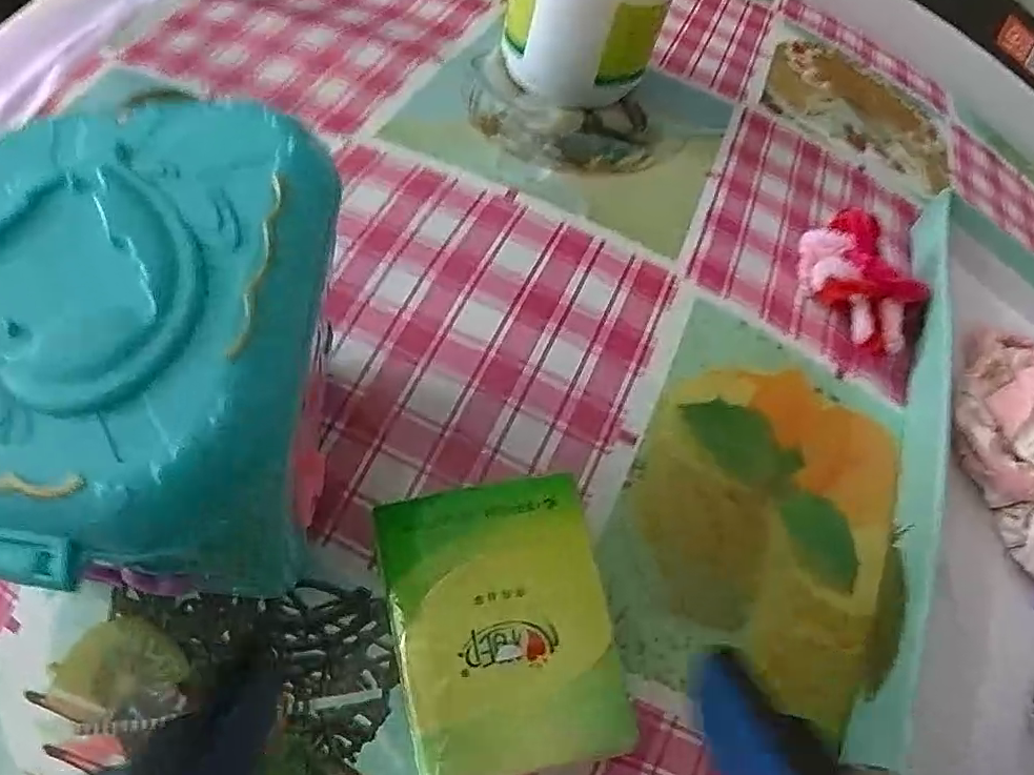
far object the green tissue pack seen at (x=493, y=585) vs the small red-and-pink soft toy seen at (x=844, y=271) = small red-and-pink soft toy
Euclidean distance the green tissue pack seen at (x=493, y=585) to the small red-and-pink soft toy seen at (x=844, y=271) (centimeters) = 15.4
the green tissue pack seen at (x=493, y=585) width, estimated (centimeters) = 4.4
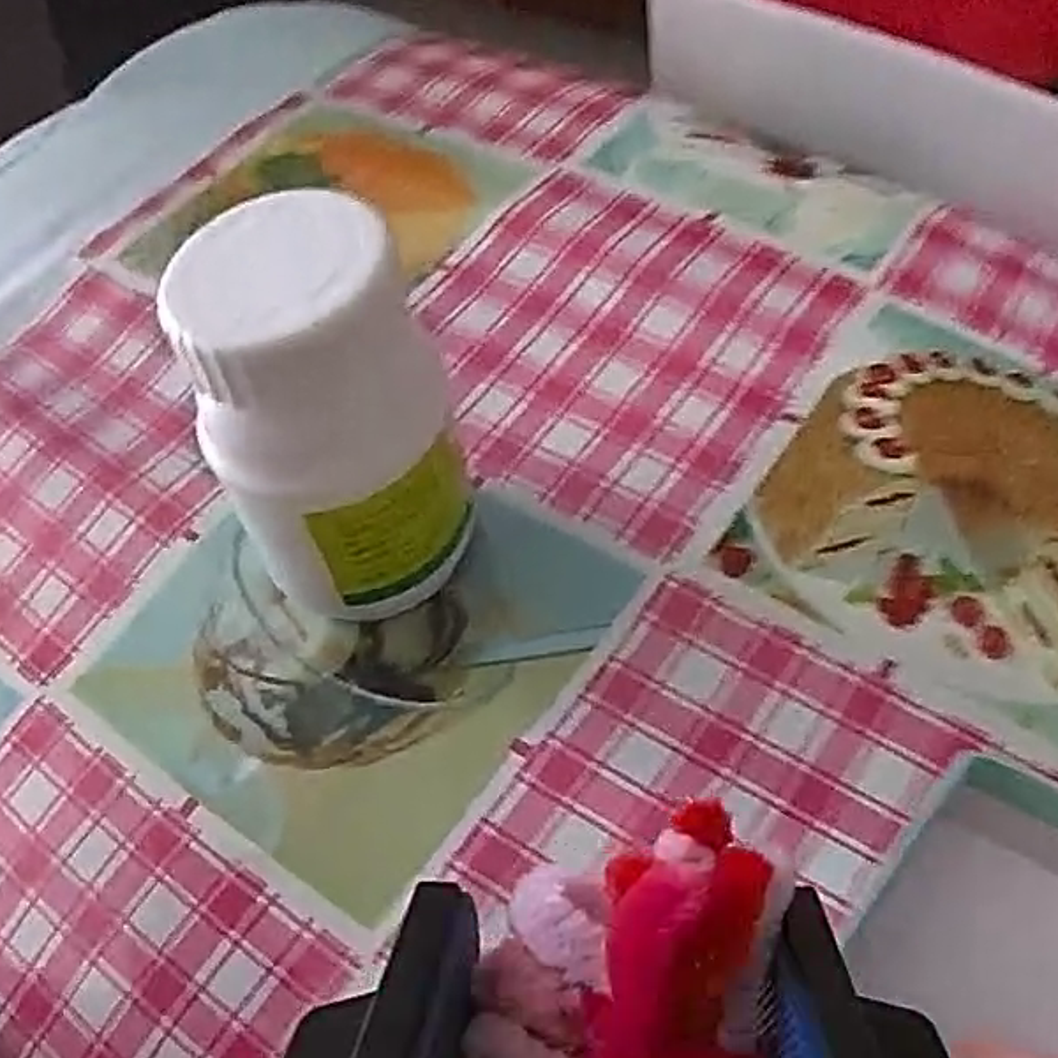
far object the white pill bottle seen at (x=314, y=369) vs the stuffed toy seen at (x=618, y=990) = white pill bottle
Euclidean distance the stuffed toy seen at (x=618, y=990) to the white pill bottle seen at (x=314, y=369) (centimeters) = 14.4
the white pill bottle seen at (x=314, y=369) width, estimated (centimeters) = 5.5
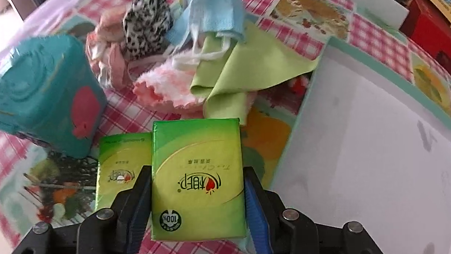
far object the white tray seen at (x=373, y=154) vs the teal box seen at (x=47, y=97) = white tray
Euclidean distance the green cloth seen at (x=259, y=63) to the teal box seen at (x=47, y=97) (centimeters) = 16.3
